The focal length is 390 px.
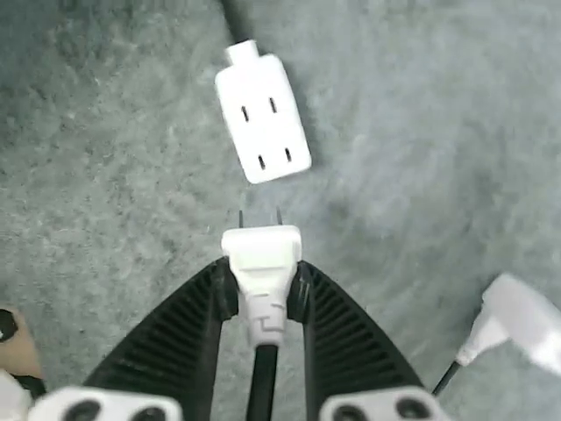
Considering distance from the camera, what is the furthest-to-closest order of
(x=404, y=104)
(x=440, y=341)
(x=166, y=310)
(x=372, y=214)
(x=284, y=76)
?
(x=440, y=341) > (x=372, y=214) > (x=404, y=104) > (x=284, y=76) > (x=166, y=310)

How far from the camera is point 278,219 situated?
0.682ft

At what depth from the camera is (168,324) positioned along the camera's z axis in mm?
96

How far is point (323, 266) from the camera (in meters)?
0.220

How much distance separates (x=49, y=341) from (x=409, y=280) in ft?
0.705

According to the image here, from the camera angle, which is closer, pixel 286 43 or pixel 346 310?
pixel 346 310

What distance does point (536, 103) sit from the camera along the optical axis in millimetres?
188

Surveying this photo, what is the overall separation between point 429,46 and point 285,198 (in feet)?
0.315

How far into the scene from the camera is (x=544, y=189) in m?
0.206

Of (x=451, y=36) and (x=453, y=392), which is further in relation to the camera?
(x=453, y=392)

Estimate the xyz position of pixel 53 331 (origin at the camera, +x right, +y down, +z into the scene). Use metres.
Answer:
(-0.138, 0.070, 0.232)

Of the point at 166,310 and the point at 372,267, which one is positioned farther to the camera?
the point at 372,267

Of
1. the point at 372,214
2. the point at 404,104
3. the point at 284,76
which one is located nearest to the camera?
the point at 284,76

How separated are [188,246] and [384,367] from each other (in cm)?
14.8

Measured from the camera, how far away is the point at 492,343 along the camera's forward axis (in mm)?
231

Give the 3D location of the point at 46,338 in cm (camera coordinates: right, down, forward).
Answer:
(-14.3, 7.5, 23.4)

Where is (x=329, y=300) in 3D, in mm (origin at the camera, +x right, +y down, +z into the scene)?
(11, 25, 111)

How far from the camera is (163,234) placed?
0.209 metres

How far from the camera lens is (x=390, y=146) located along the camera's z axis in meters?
0.192

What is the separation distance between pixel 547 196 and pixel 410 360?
0.127m

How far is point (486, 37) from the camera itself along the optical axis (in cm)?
17.4

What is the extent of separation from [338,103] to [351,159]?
0.028 m
